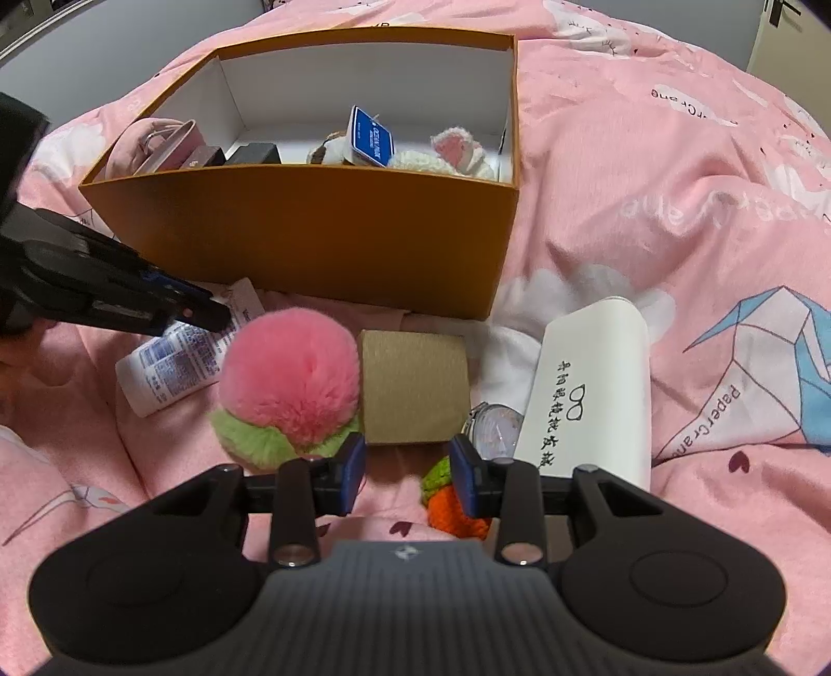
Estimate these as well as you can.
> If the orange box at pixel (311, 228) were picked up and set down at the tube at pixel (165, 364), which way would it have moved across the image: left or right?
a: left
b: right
a: left
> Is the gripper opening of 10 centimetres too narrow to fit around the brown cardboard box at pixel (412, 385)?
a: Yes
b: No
b: No
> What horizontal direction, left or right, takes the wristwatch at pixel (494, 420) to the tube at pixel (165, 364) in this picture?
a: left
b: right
a: left
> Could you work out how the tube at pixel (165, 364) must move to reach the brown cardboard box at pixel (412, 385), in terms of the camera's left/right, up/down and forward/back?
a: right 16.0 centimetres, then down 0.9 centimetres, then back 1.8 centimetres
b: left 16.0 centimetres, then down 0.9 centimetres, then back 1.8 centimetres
a: right 16.0 centimetres, then down 0.9 centimetres, then back 1.8 centimetres
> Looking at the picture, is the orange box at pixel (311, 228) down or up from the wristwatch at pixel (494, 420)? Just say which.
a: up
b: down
a: up
